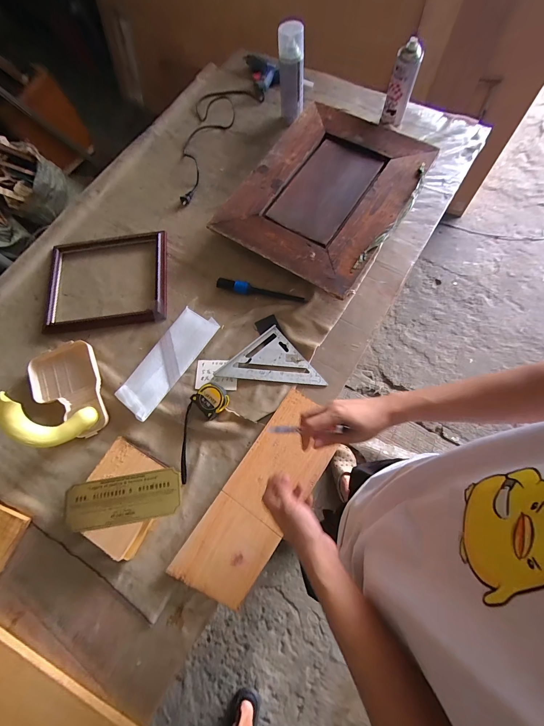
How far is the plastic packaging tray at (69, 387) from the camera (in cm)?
67.0
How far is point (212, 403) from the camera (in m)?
0.623
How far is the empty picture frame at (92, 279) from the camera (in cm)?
75.5
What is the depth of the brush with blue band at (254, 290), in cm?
72.4
